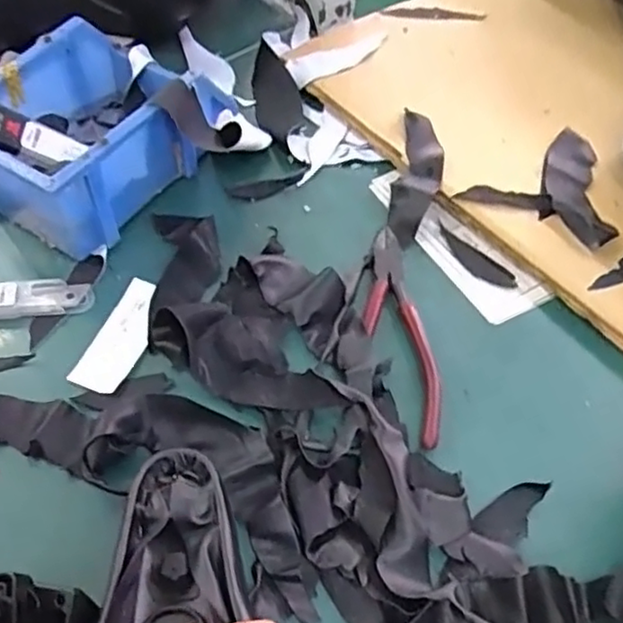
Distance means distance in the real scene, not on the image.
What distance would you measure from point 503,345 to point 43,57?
374mm

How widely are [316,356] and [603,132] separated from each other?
0.979 ft

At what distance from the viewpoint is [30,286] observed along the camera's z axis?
1.401 feet

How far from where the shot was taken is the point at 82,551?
35.2 centimetres

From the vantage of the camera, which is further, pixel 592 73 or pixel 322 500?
pixel 592 73

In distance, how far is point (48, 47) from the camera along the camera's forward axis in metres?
0.48

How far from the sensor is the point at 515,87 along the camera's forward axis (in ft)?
1.87

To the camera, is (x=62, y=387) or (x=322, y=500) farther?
(x=62, y=387)

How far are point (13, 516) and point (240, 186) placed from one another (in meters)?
0.28

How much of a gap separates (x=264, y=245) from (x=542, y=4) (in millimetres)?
365

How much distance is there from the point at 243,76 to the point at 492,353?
0.32 m

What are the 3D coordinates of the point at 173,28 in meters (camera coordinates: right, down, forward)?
(-0.123, -0.240, 0.597)

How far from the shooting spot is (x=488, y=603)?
1.083ft

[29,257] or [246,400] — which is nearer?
[246,400]

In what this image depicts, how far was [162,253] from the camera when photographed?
0.47 m

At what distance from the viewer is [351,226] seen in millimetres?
482

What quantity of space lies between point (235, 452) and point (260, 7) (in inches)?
18.34

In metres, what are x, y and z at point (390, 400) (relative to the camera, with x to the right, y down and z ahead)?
(0.047, 0.056, 0.402)

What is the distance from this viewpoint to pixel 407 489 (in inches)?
13.89

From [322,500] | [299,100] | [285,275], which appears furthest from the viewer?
[299,100]

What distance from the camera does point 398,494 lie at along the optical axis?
351 mm

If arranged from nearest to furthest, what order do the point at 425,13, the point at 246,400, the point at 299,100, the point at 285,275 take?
the point at 246,400 → the point at 285,275 → the point at 299,100 → the point at 425,13

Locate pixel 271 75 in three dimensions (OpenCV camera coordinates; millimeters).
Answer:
(-37, -193, 581)
